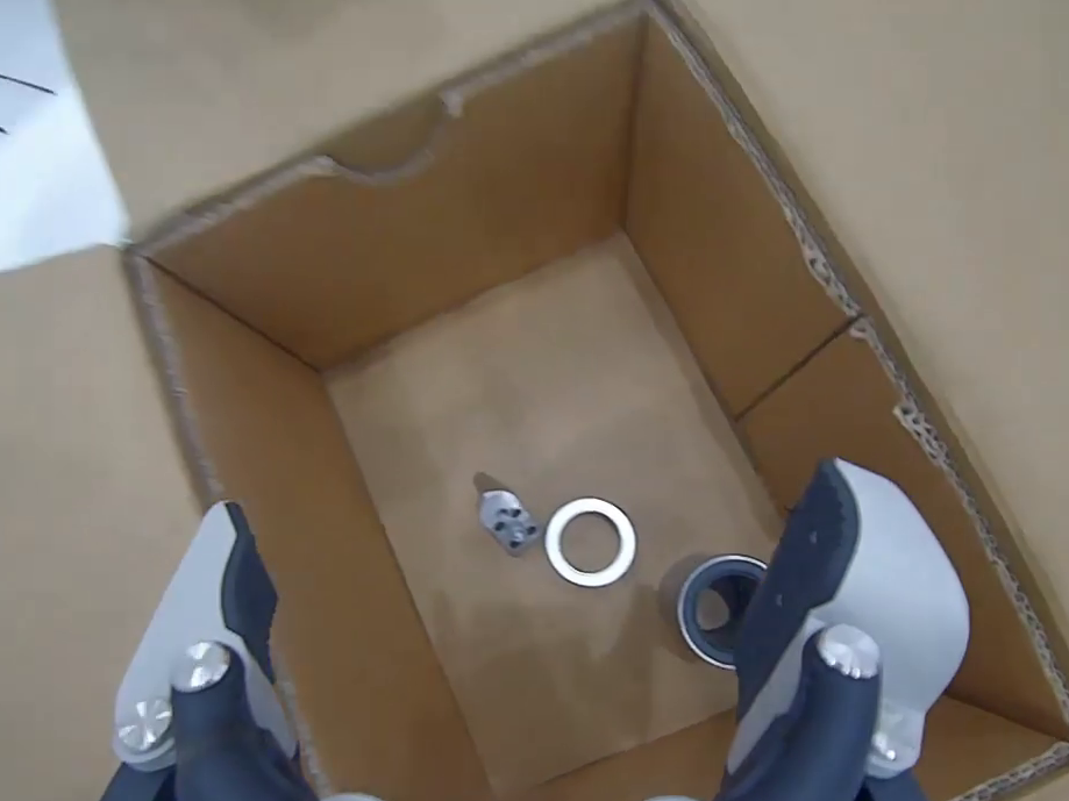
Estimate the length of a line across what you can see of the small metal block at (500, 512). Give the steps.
Physical size: about 4.3 cm
Edge pixels: (480, 491), (531, 544)
Apparent size = sqrt((531 - 480)^2 + (544 - 491)^2) = 74 px
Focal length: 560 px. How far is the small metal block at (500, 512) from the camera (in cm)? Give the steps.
Depth = focal length * physical size / apparent size = 560 * 4.3 / 74 = 32.5 cm
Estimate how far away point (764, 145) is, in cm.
19.6
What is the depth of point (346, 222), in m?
0.244
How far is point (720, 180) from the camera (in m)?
0.228
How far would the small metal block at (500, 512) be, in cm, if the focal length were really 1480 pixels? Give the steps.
Depth = focal length * physical size / apparent size = 1480 * 4.3 / 74 = 86.0 cm
